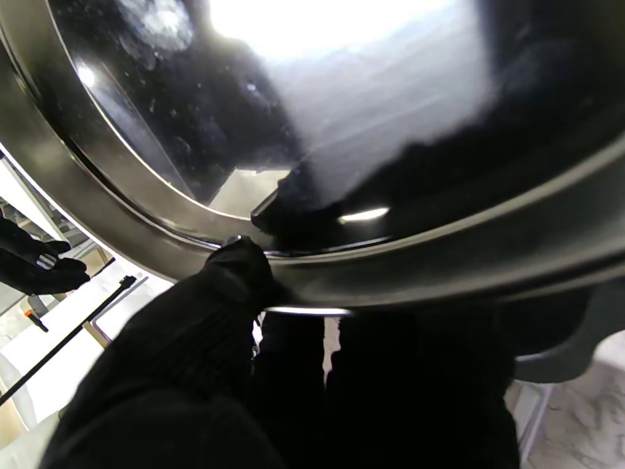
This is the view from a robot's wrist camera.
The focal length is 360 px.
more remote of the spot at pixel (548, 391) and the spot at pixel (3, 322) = the spot at pixel (3, 322)
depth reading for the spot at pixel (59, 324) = 1.2m
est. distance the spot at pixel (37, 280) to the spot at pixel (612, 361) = 0.5m
